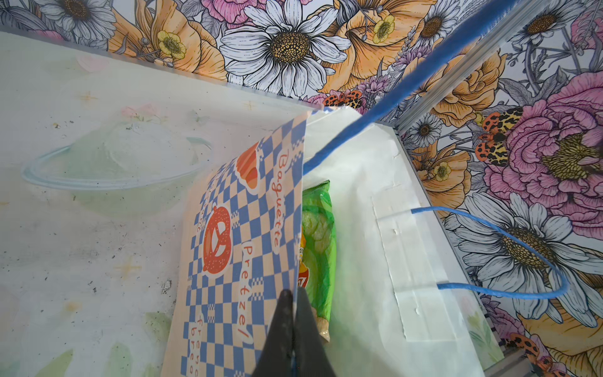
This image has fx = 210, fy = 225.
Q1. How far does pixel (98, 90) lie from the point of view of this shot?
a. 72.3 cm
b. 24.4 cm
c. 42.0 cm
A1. c.

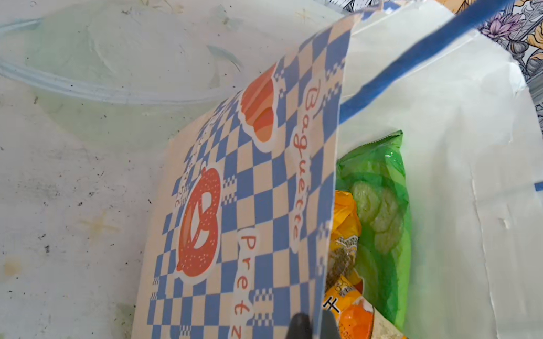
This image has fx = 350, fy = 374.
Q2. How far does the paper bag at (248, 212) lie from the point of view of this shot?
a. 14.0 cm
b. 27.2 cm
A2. a.

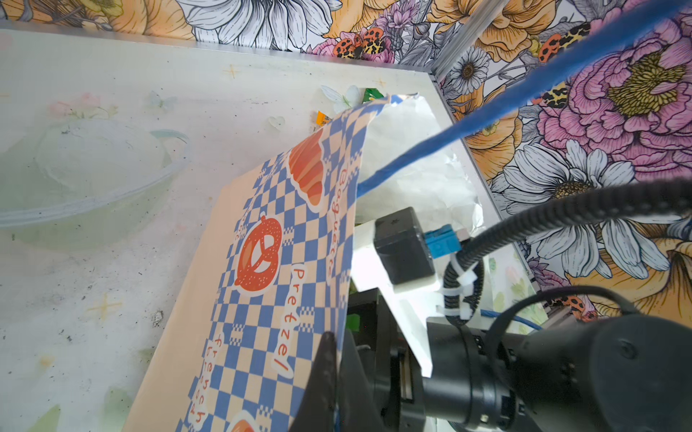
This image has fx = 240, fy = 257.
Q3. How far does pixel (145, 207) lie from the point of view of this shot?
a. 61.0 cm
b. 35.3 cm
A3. b.

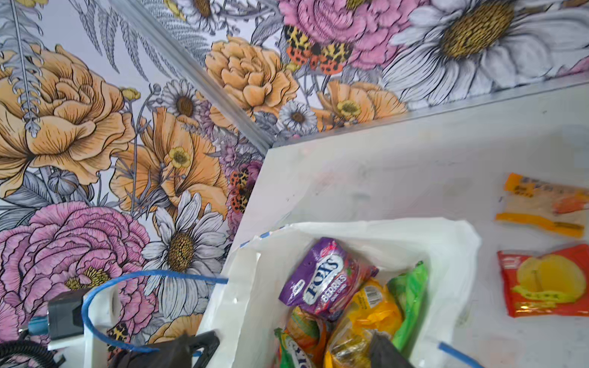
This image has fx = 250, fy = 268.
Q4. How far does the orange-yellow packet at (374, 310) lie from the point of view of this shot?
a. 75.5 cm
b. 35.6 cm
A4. b.

